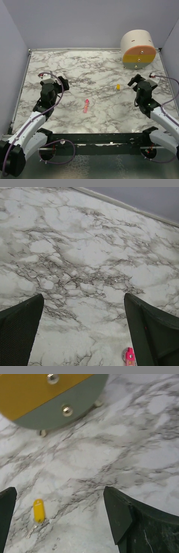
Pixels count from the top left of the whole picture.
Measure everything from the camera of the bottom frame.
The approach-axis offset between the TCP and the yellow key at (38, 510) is 5.9 centimeters.
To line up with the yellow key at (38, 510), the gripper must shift left.
